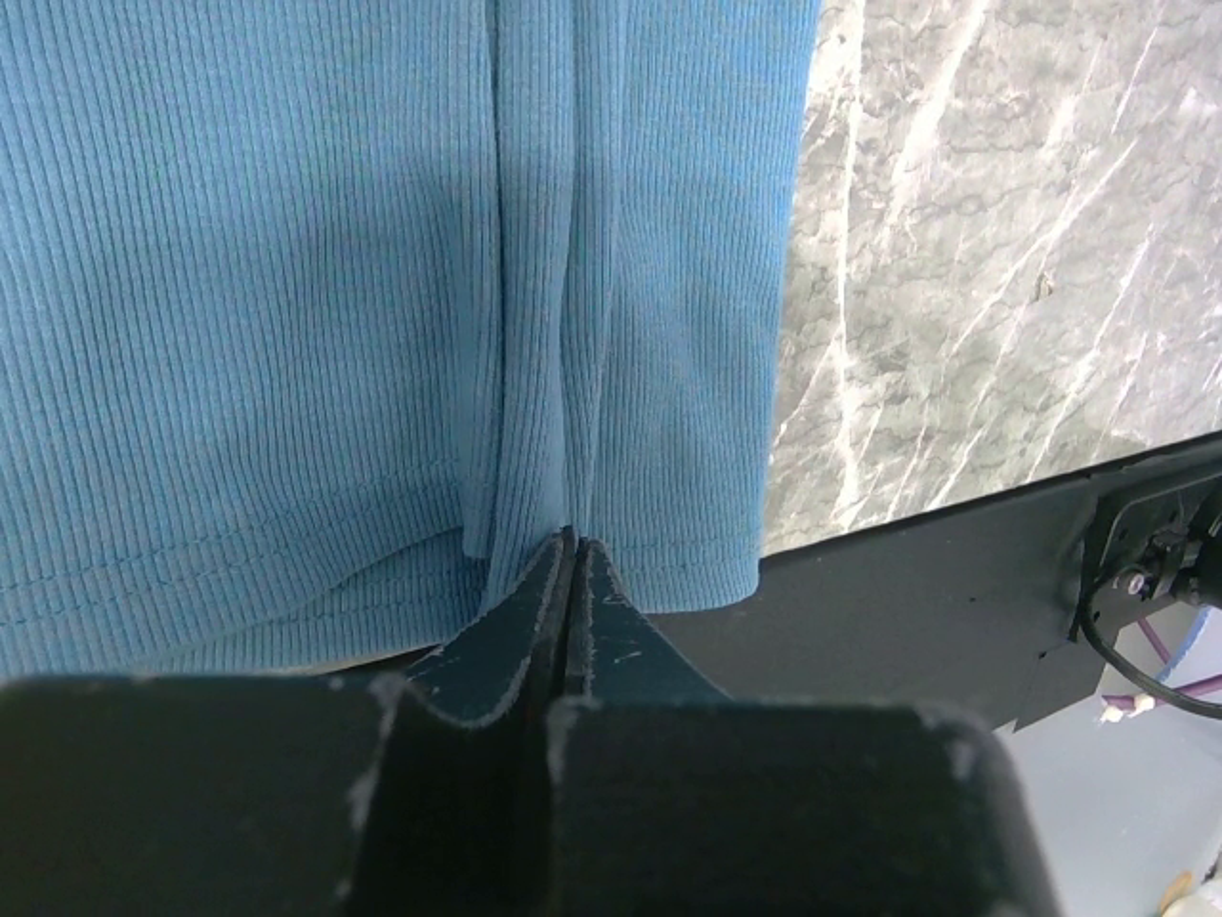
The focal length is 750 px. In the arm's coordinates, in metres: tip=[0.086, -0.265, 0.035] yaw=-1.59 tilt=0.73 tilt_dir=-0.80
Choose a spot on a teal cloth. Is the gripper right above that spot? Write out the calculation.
Teal cloth: at (388, 291)
Going straight down, the gripper lands at: (534, 514)
Error right in the image ≈ -0.027 m
Error up in the image ≈ 0.050 m
Image right, in the arm's axes = (cos(yaw), sin(yaw)) = (cos(-1.59), sin(-1.59)) = (-0.019, -1.000)
Image up, in the arm's axes = (-sin(yaw), cos(yaw)) = (1.000, -0.019)
Move = error right × image right + error up × image up = -0.027 × (-0.019, -1.000) + 0.050 × (1.000, -0.019) = (0.051, 0.026) m
Target = tip + move = (0.086, -0.265) + (0.051, 0.026) = (0.137, -0.239) m
Length of the move = √(0.051² + 0.026²) = 0.057 m
Lined up (within 0.02 m)? 0.057 ≥ 0.02, so no
